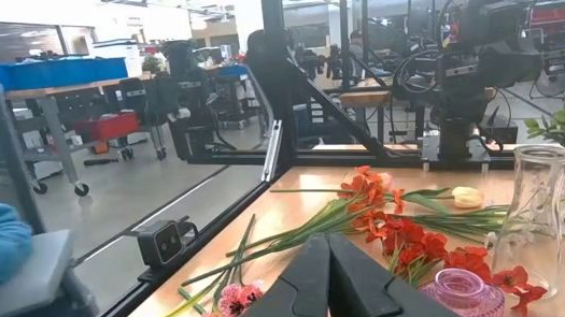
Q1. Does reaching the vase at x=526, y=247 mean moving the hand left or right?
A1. Right.

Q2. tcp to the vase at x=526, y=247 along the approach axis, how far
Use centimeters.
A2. 20.3 centimeters.

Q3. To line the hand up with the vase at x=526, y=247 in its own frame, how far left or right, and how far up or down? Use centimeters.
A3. Right: 21.5 centimeters, down: 11.5 centimeters.

